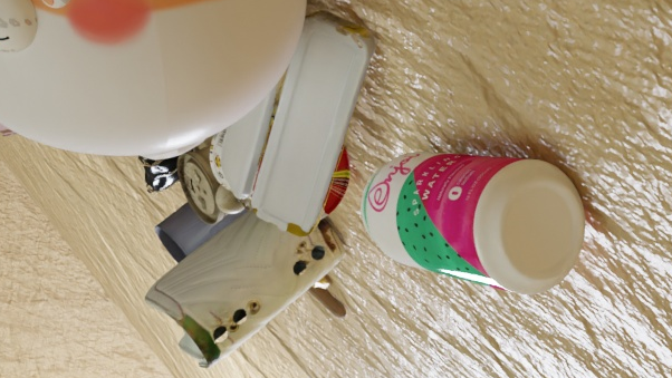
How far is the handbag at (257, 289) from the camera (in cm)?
112.6
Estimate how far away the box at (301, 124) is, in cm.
84.5
